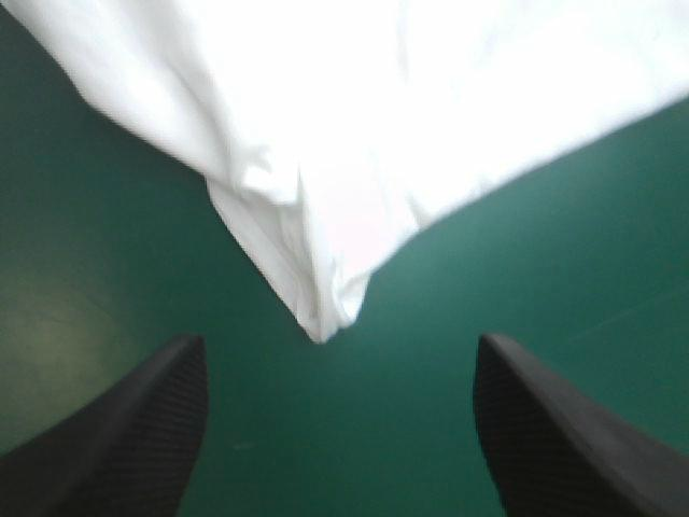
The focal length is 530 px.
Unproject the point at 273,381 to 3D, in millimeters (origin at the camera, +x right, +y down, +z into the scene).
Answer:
(-31, 71, 252)

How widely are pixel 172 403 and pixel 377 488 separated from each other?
199 mm

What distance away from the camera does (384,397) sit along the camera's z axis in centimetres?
26.0

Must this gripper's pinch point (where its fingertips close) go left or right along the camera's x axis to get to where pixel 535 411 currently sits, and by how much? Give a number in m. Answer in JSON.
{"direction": "right", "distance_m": 0.031}

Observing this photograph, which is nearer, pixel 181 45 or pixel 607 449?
pixel 607 449

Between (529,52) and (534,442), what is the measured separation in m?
0.197

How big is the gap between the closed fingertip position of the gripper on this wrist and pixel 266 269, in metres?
0.126

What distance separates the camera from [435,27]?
229 millimetres

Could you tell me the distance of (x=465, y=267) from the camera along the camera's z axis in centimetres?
25.8

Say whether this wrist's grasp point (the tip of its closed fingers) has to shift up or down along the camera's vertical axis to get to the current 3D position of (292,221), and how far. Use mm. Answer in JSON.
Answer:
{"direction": "up", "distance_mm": 36}

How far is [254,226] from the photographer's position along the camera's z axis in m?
0.231

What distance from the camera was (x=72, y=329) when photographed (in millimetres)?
235

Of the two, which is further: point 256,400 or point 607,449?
point 256,400

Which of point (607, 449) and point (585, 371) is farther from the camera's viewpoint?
point (585, 371)

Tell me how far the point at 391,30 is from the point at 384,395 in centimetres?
16.9

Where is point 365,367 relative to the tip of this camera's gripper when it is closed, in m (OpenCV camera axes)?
(0.011, 0.034, 0.137)

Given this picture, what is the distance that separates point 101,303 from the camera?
23.6cm

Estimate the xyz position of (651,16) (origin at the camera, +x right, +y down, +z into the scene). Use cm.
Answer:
(14.4, -9.9, 24.8)

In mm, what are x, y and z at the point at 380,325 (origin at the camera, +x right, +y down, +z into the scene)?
(19, 45, 256)

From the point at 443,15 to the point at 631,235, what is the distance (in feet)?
0.472

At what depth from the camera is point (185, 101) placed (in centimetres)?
22.4

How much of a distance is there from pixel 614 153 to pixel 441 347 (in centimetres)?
12.6

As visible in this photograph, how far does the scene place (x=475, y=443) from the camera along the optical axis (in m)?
0.269

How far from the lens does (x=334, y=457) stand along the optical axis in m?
0.261

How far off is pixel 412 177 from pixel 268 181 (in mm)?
66
